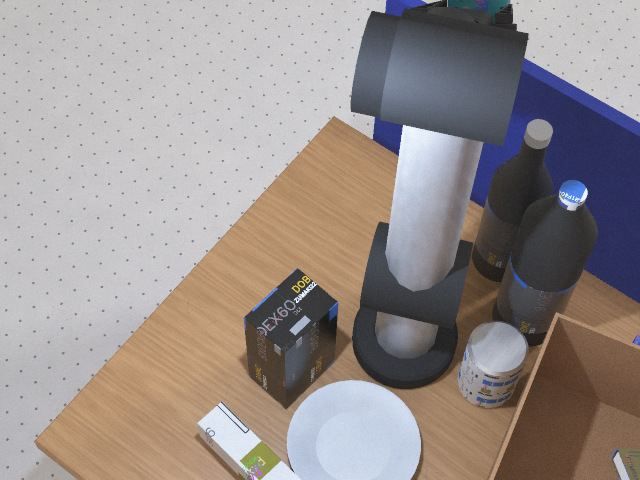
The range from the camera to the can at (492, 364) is 1.37 metres.
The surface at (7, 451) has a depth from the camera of 2.16 metres.
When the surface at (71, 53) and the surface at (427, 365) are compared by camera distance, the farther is the surface at (71, 53).
